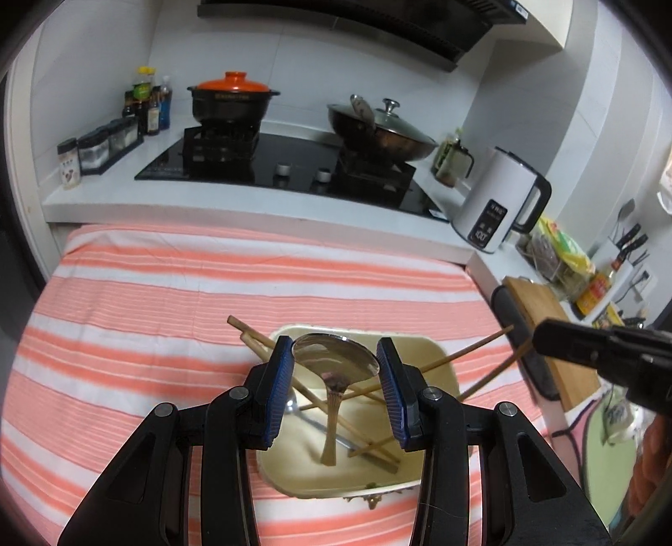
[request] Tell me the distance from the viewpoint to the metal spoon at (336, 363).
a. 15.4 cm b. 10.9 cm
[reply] b
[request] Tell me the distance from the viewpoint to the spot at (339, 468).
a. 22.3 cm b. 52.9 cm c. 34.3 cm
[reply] a
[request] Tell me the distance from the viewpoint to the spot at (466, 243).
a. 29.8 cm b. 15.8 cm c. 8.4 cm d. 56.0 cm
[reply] d
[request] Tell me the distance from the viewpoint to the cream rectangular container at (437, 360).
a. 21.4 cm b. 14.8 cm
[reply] a
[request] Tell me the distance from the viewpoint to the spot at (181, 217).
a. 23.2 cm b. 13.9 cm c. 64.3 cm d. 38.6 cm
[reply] d
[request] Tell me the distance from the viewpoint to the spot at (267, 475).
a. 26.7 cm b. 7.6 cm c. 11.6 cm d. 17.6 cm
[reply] c
